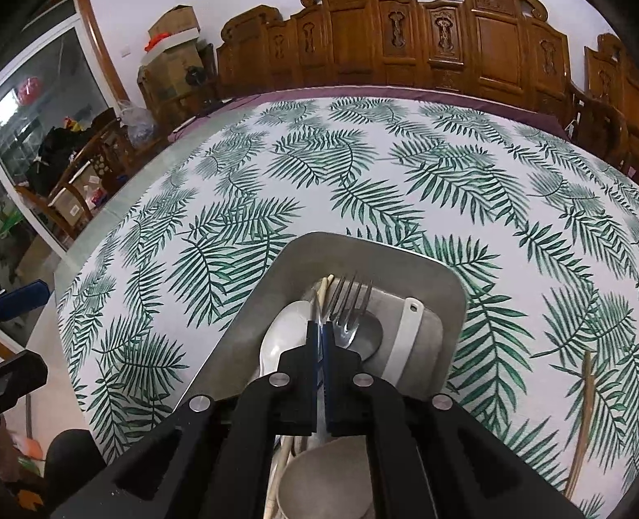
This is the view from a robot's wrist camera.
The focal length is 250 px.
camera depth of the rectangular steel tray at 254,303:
15.8 centimeters
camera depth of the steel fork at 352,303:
19.1 centimeters
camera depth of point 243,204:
31.8 centimeters
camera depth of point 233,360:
14.9 centimeters
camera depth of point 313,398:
7.3 centimeters
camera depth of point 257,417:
6.0 centimeters
